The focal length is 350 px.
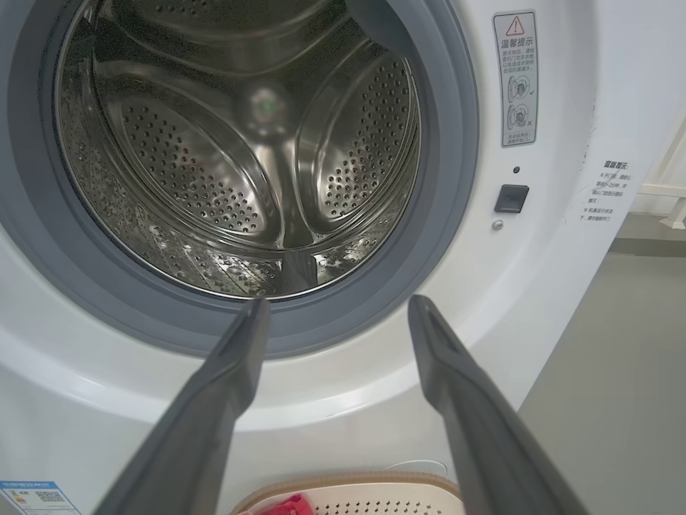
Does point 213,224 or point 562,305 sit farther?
point 213,224

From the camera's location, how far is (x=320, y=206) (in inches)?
25.48

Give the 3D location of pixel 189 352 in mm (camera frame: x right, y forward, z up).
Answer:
(-140, 311, -88)

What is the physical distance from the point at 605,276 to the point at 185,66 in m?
1.346

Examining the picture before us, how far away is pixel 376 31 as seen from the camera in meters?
0.232

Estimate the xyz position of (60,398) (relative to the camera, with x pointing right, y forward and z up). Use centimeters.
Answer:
(-25.4, 29.5, -12.7)

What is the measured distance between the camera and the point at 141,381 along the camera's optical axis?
322mm

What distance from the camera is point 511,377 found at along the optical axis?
1.191 ft

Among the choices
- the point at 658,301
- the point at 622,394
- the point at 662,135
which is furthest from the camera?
the point at 658,301

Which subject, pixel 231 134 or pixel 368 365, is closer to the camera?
pixel 368 365

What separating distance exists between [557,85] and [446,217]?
113mm

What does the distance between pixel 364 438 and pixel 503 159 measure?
1.056 feet

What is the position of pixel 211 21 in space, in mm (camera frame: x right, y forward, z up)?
(-178, 476, 321)

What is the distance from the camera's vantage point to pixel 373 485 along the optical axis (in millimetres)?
398

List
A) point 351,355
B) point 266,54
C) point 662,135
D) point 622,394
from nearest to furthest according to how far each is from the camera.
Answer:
point 662,135 → point 351,355 → point 266,54 → point 622,394

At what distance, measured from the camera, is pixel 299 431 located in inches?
14.16

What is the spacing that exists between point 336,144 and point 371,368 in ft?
1.242

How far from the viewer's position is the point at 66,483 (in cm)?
36.6

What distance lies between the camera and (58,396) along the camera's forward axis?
29.4 cm

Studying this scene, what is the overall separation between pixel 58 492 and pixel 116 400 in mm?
195

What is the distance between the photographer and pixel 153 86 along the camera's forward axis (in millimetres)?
529

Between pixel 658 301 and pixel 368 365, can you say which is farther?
pixel 658 301

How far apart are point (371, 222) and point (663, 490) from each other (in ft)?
2.232
